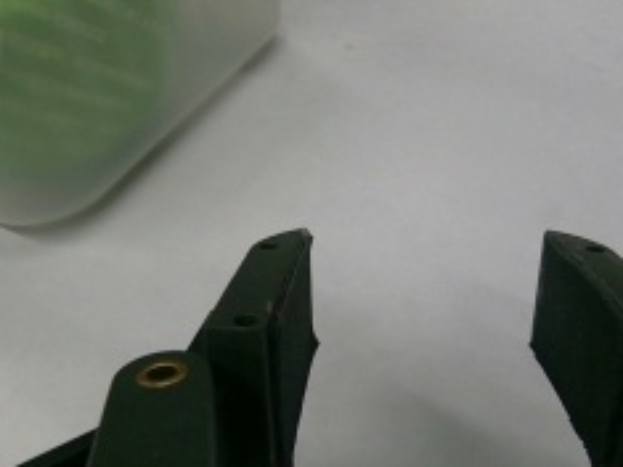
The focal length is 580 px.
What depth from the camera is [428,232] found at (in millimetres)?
156

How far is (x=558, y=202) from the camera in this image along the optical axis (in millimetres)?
159

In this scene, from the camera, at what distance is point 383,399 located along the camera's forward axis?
12.5 cm

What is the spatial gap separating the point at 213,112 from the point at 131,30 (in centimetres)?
5.0

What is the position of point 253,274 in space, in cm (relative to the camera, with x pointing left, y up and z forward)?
(0.8, -0.6, 8.7)

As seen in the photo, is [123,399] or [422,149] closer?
[123,399]

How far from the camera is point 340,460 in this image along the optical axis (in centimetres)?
11.7

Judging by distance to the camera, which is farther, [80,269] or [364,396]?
[80,269]

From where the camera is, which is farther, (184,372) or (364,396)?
(364,396)

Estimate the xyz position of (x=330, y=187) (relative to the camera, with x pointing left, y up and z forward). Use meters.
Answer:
(-0.006, 0.014, 0.171)

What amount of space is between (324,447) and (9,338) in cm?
8.2

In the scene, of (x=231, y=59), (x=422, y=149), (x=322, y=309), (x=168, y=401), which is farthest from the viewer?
(x=231, y=59)

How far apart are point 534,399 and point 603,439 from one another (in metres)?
0.052

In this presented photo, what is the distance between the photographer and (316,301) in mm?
145

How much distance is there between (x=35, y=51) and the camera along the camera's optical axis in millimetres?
131

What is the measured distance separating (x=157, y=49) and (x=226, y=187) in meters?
0.042

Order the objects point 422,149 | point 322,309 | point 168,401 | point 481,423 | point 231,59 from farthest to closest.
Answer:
point 231,59
point 422,149
point 322,309
point 481,423
point 168,401

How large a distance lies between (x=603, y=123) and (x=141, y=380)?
0.554 feet

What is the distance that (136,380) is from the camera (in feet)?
0.227

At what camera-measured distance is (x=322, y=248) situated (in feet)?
0.513

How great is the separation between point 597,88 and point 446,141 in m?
0.062

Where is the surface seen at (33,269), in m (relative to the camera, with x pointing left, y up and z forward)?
(0.073, -0.010, 0.160)

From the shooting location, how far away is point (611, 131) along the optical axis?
17.8 centimetres
